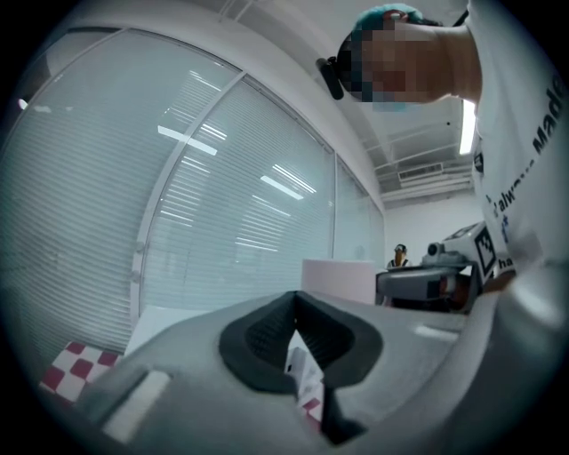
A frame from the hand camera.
**Question:** which one is more distant the surface at x=336, y=148 or the surface at x=196, y=198
Options: the surface at x=196, y=198 | the surface at x=336, y=148
**Answer:** the surface at x=336, y=148

**Question:** which one is more distant the surface at x=325, y=232 or the surface at x=304, y=221
Options: the surface at x=325, y=232 | the surface at x=304, y=221
**Answer:** the surface at x=325, y=232

**Question:** which one is more distant the surface at x=323, y=178 or the surface at x=182, y=150
Options: the surface at x=323, y=178 | the surface at x=182, y=150
**Answer:** the surface at x=323, y=178

**Question:** 200 cm — is the surface at x=293, y=194 closer than that to the camera?
Options: Yes | No
**Answer:** Yes

**Question:** Estimate the distance that separates the surface at x=336, y=148 and the surface at x=325, y=232.
Options: 106.5 cm | 212.9 cm
**Answer:** 106.5 cm

